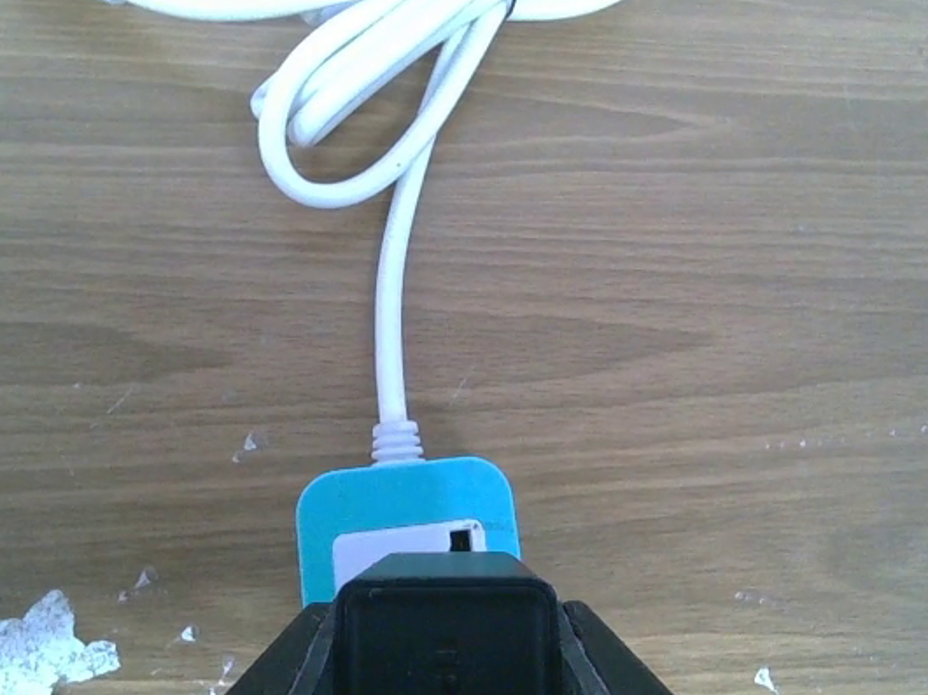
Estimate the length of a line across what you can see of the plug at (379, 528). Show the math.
Actual size ≈ 4.6 cm
Opposite edges: (299, 541), (513, 509)
Size in pixels = √((513 − 299)² + (541 − 509)²) = 216 px
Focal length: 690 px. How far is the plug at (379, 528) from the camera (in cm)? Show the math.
Distance = focal length × actual size / size in pixels = 690 × 4.6 / 216 = 14.7 cm
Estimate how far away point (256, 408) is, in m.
0.18
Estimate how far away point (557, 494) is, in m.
0.19
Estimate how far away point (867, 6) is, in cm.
23.3
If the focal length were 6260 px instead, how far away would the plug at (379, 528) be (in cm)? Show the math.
Distance = focal length × actual size / size in pixels = 6260 × 4.6 / 216 = 133.3 cm
